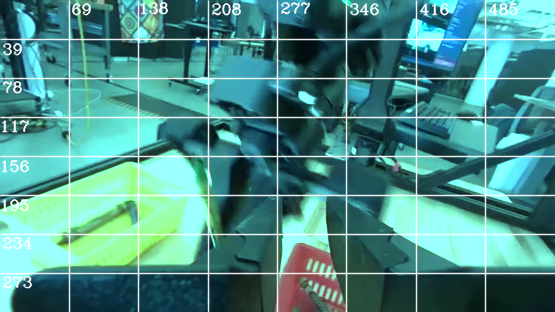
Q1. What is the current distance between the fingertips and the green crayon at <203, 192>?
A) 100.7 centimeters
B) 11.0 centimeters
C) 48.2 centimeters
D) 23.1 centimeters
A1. B

